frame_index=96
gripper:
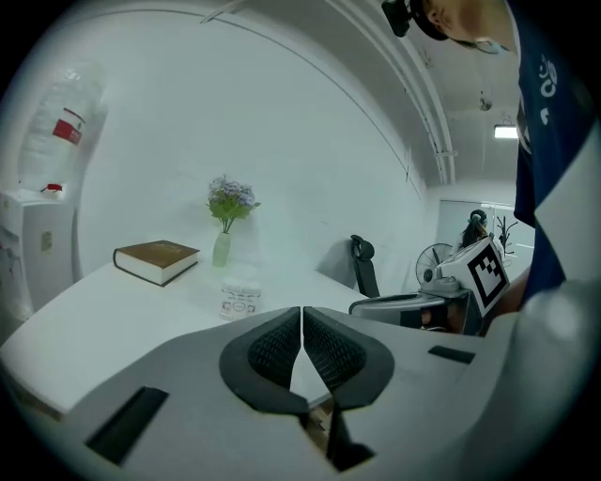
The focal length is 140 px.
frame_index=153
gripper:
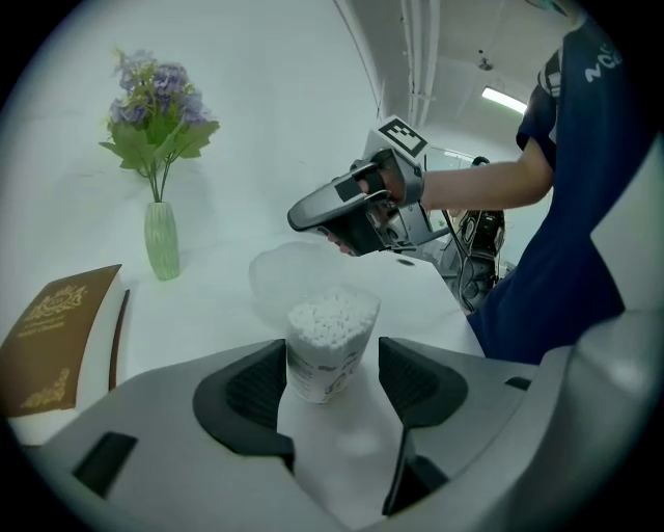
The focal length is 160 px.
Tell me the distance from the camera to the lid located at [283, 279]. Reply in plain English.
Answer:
Measured from the camera, the lid located at [283, 279] is 28 centimetres away.
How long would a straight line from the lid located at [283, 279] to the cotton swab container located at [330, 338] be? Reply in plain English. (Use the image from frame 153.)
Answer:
The distance of the lid located at [283, 279] from the cotton swab container located at [330, 338] is about 22 centimetres.
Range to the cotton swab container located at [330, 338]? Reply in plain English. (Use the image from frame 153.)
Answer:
The cotton swab container located at [330, 338] appears at a camera distance of 7 centimetres.
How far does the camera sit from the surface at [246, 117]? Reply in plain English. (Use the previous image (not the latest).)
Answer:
From the lens, the surface at [246, 117] is about 54 centimetres away.
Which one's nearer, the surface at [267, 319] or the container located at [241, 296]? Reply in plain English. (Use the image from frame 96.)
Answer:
Comparing how far the surface at [267, 319] and the container located at [241, 296] are from the camera, the nearer is the surface at [267, 319].
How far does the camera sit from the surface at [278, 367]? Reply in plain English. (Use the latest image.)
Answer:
Relative to the camera, the surface at [278, 367] sits at a depth of 8 centimetres.
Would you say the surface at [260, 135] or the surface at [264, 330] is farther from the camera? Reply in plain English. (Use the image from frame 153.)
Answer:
Out of the surface at [260, 135] and the surface at [264, 330], the one further from the camera is the surface at [260, 135].
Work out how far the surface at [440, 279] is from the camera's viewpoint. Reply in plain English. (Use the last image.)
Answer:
The surface at [440, 279] is at a depth of 40 centimetres.
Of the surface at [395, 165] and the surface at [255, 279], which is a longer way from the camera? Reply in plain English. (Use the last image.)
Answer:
Out of the surface at [395, 165] and the surface at [255, 279], the one further from the camera is the surface at [255, 279].
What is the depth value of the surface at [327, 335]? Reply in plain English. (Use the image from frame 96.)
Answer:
The surface at [327, 335] sits 7 centimetres from the camera.
